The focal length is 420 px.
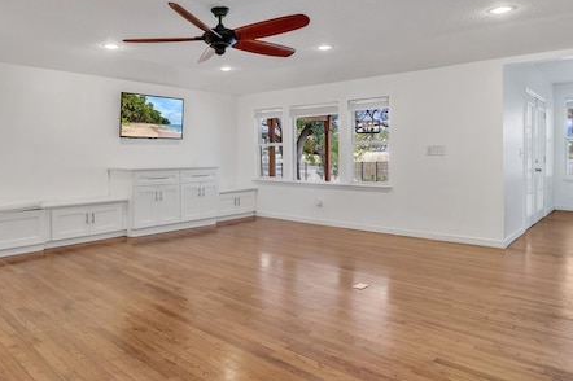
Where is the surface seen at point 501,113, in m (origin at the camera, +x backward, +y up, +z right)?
(-5.80, 1.01, 2.74)

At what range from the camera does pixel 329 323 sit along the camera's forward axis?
3236 millimetres

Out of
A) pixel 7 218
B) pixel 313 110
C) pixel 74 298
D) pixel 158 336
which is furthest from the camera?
pixel 313 110

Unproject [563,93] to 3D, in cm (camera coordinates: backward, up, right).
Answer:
(-923, 197, 556)

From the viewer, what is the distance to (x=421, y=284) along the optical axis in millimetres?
4255

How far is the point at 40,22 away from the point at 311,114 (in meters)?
4.84

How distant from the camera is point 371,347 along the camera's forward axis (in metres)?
2.85

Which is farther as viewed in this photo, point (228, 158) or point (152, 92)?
point (228, 158)

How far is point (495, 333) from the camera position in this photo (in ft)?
10.3

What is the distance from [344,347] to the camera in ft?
9.31

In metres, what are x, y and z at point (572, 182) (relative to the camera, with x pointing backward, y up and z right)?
(-9.34, 0.19, 5.77)

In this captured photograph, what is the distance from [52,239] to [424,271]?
4637 millimetres

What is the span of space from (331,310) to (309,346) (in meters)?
0.69

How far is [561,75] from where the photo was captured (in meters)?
8.13

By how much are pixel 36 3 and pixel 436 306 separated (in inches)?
164

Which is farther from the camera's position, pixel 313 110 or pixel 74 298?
pixel 313 110

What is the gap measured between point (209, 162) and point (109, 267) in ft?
12.6

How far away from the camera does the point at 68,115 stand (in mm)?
5874

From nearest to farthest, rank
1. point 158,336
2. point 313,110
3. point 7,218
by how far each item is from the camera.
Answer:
point 158,336
point 7,218
point 313,110

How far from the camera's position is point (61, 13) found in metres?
3.60

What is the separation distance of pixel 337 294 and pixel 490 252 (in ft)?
9.02

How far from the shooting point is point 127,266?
4.68m

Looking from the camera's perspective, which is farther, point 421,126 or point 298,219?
point 298,219
